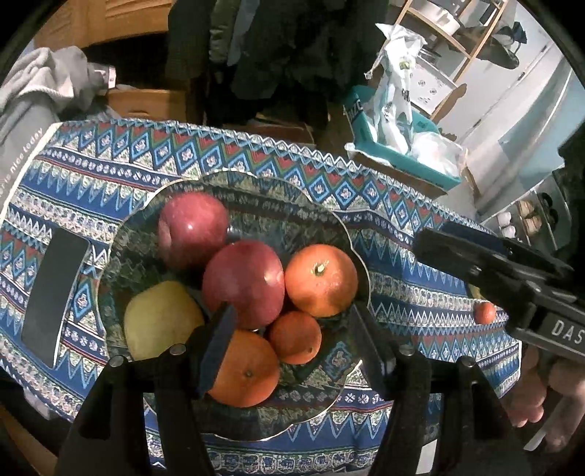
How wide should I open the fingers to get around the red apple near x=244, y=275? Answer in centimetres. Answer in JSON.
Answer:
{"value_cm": 6.6}
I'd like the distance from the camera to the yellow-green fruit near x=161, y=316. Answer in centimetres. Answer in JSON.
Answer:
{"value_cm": 13.8}
